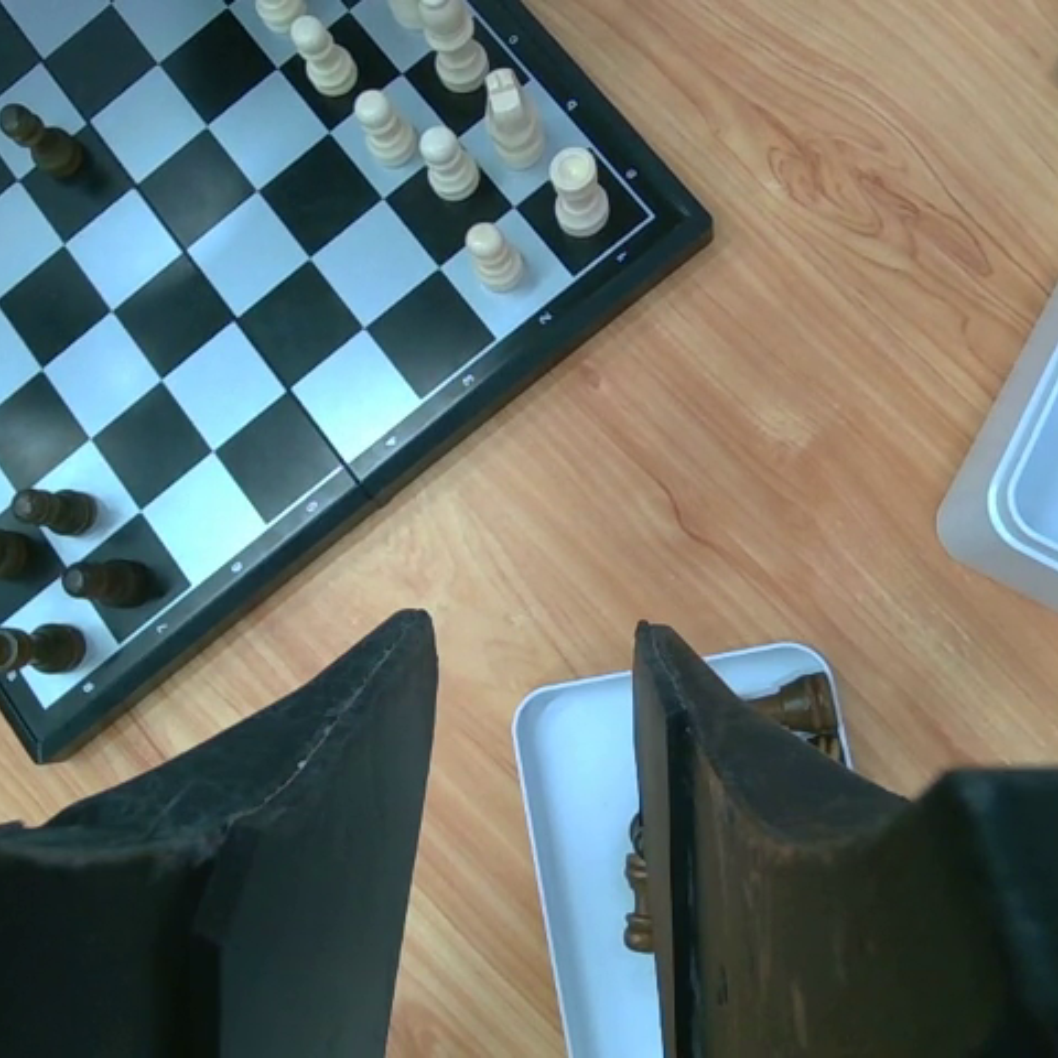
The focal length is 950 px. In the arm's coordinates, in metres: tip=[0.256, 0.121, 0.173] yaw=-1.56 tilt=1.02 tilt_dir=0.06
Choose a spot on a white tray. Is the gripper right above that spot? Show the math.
White tray: at (574, 739)
Where the gripper would land: (594, 647)
Offset right in the image ≈ -0.007 m
Offset up in the image ≈ -0.029 m
Image right, in the arm's axes = (cos(yaw), sin(yaw)) = (cos(-1.56), sin(-1.56)) = (0.011, -1.000)
Image up, in the arm's axes = (-sin(yaw), cos(yaw)) = (1.000, 0.011)
Move = offset right × image right + offset up × image up = -0.007 × (0.011, -1.000) + (-0.029) × (1.000, 0.011) = (-0.029, 0.007) m
New position = tip + move = (0.256, 0.121) + (-0.029, 0.007) = (0.227, 0.128) m
Distance to move = √((-0.029)² + 0.007²) = 0.030 m
Lined up (within 0.02 m)? 0.030 ≥ 0.02, so no
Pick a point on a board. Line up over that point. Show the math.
Board: at (190, 336)
Where the gripper would land: (594, 647)
Offset right in the image ≈ -0.135 m
Offset up in the image ≈ 0.105 m
Image right, in the arm's axes = (cos(yaw), sin(yaw)) = (cos(-1.56), sin(-1.56)) = (0.011, -1.000)
Image up, in the arm's axes = (-sin(yaw), cos(yaw)) = (1.000, 0.011)
Move = offset right × image right + offset up × image up = -0.135 × (0.011, -1.000) + 0.105 × (1.000, 0.011) = (0.104, 0.136) m
New position = tip + move = (0.256, 0.121) + (0.104, 0.136) = (0.360, 0.257) m
Distance to move = √(0.104² + 0.136²) = 0.171 m
Already lined up (within 0.02 m)? 0.171 ≥ 0.02, so no
